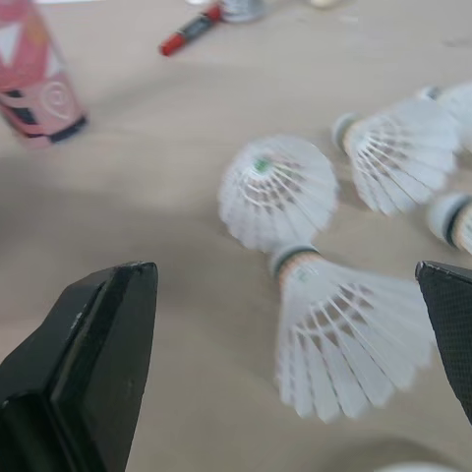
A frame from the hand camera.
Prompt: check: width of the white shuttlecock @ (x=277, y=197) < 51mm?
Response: No

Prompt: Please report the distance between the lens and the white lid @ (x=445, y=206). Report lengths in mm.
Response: 206mm

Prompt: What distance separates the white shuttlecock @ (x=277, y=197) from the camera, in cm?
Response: 22.9cm

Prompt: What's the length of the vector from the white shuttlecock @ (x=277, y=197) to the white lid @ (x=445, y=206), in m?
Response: 0.092m

